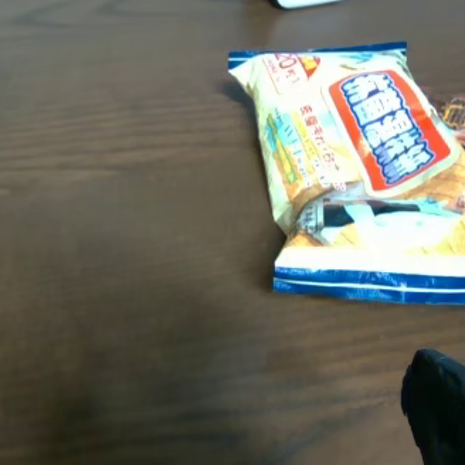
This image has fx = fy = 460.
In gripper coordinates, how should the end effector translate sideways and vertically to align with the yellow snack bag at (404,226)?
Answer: 10.3 cm right, then 2.6 cm down.
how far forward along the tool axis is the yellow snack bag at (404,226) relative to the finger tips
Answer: 11.4 cm.
